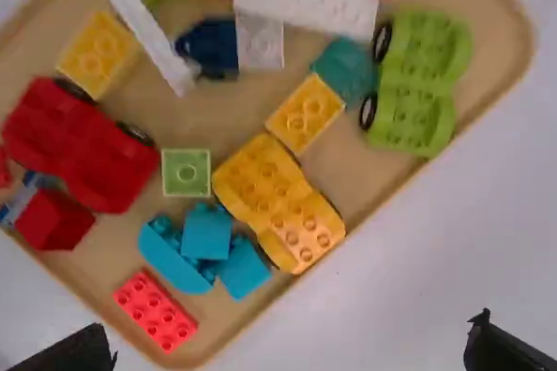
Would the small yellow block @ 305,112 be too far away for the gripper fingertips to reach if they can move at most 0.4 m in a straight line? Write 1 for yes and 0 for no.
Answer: 0
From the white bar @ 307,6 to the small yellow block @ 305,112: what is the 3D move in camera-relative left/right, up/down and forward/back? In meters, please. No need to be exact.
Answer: left: 0.00, down: 0.07, forward: 0.01
